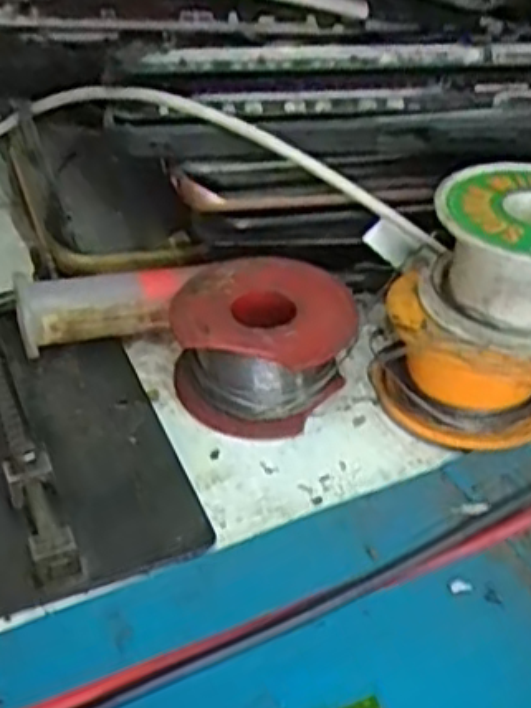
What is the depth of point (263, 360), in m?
0.257
